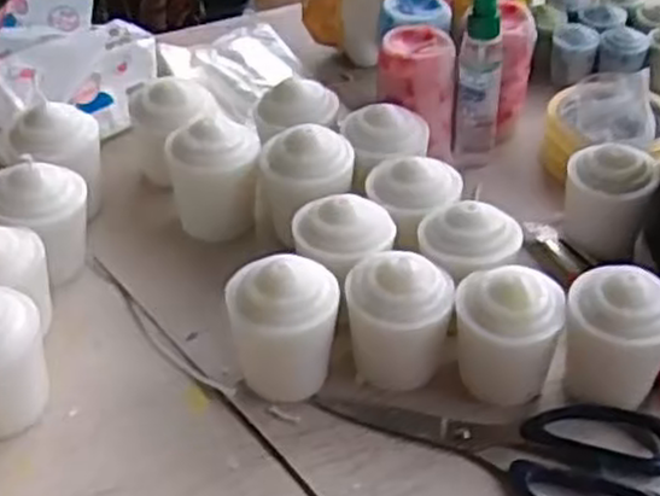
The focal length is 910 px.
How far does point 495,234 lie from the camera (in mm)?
500

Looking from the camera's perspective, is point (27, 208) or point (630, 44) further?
point (630, 44)

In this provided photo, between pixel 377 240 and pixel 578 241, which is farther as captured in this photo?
pixel 578 241

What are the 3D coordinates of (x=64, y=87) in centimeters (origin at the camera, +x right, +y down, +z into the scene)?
(-18.3, -11.1, 64.7)

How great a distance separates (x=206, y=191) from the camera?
57.8 cm

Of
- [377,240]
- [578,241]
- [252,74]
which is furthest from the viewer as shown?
[252,74]

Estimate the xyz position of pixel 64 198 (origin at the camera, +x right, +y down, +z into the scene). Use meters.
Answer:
(-0.153, -0.028, 0.542)

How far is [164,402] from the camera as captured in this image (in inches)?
19.37

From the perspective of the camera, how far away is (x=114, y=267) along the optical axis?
58.2 centimetres

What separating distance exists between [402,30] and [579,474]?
0.325 m

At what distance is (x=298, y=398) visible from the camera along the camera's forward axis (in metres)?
0.486

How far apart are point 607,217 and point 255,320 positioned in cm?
23.8

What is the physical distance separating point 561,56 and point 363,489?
0.432m

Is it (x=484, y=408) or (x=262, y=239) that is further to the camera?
(x=262, y=239)

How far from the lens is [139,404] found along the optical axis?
49.1 centimetres

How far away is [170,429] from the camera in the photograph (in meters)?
0.478

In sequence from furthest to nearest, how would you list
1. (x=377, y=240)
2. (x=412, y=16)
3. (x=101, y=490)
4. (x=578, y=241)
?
1. (x=412, y=16)
2. (x=578, y=241)
3. (x=377, y=240)
4. (x=101, y=490)

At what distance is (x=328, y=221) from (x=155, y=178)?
7.35 inches

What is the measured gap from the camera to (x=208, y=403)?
19.35 inches

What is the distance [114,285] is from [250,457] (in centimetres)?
16.3

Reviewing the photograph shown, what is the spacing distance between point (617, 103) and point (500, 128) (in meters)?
0.085

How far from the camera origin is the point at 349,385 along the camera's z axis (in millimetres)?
498

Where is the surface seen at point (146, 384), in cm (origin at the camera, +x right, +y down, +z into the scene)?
(-10.0, 7.4, 50.3)
